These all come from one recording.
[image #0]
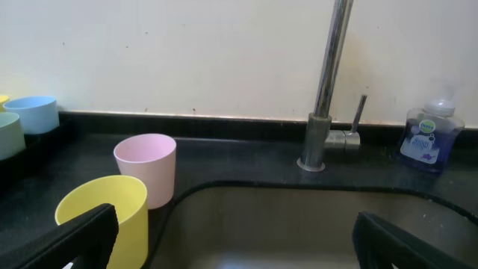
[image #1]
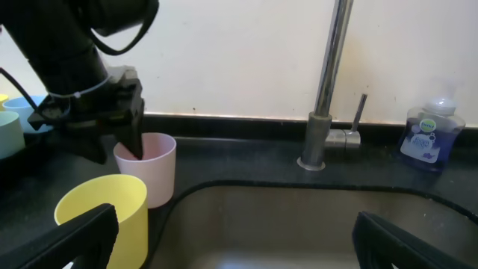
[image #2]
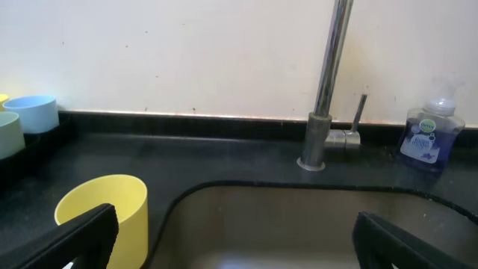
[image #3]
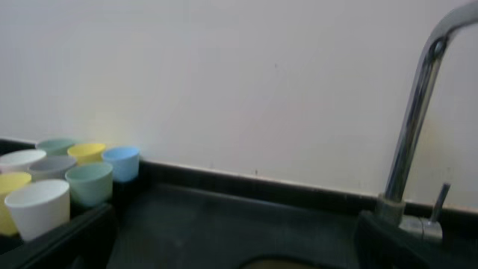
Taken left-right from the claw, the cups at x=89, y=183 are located 0.257 meters left.
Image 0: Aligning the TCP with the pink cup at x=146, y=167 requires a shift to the left.
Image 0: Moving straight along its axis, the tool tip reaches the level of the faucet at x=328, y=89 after 0.287 meters.
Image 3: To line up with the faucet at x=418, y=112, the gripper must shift right.
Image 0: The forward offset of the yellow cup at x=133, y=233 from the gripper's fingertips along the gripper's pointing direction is 0.075 meters.
